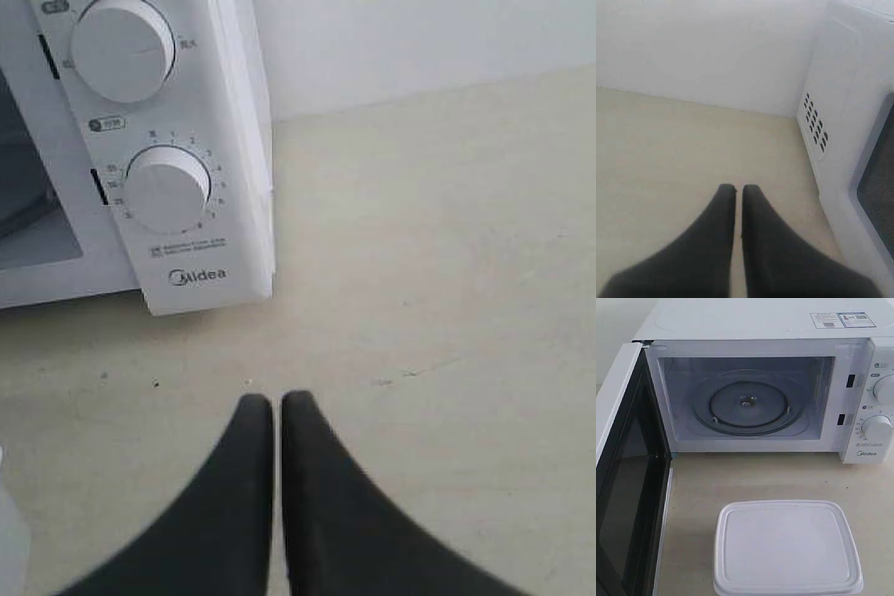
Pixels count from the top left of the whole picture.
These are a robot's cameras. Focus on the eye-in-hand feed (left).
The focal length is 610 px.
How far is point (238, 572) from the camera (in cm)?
6.2
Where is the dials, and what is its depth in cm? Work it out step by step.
Location: (169, 189)
Opposite edges: (127, 175), (205, 204)
Apparent size = √((205 − 127)² + (204 − 175)²) = 83 px
True size ≈ 4.3 cm
Distance = focal length × true size / apparent size = 610 × 4.3 / 83 = 31.6 cm
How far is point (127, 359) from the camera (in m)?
0.39
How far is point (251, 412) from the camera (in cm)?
10.6
